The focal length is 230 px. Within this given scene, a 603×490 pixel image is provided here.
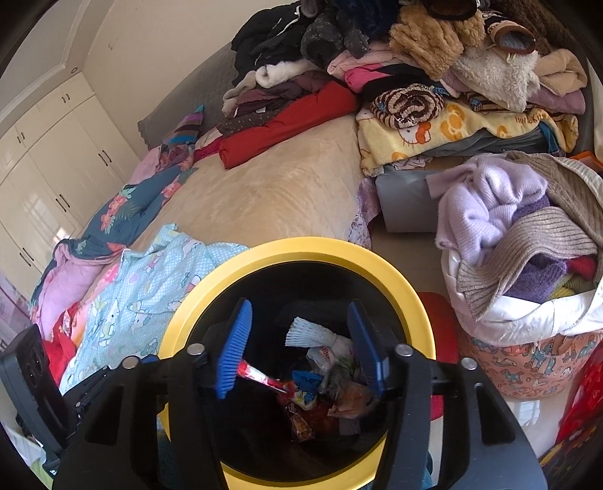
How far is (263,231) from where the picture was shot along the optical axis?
0.41 m

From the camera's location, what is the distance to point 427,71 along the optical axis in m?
0.39

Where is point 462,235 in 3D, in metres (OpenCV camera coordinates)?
(0.259, -0.019, 0.302)

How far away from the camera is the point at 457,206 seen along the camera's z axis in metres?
0.32

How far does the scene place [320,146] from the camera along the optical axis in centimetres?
57.2

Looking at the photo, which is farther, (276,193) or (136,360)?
(276,193)

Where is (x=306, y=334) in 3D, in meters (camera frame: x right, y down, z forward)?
(0.010, 0.126, 0.319)

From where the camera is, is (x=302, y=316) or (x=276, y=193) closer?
(x=302, y=316)

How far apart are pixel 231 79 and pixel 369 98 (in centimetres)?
106.1

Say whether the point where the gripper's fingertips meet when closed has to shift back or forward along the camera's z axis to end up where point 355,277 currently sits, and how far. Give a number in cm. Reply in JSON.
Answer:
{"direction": "forward", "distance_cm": 10.6}

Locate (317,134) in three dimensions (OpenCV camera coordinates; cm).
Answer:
(5.0, -32.8, 61.4)

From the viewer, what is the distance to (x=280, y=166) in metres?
0.54

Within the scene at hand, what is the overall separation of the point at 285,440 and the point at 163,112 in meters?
2.28

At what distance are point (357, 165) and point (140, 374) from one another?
737mm

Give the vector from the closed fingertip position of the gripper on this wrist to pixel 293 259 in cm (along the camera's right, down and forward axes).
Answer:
(-0.9, -2.3, 13.9)

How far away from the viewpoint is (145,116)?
5.969 ft

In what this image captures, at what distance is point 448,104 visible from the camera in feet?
1.48

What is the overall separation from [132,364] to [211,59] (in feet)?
5.90

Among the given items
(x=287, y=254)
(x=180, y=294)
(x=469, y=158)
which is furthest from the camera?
(x=469, y=158)

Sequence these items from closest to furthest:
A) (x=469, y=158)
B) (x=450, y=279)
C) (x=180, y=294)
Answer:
(x=450, y=279)
(x=180, y=294)
(x=469, y=158)

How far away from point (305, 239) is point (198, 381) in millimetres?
207

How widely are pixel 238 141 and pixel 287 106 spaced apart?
0.21m

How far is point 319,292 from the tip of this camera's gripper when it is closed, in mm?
159

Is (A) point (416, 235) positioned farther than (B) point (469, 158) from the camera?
Yes

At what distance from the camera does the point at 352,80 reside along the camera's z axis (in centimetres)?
56.5

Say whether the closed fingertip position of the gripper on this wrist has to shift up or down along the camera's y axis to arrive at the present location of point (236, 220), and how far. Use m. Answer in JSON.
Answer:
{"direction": "up", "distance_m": 0.092}

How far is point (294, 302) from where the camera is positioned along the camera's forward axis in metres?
0.31
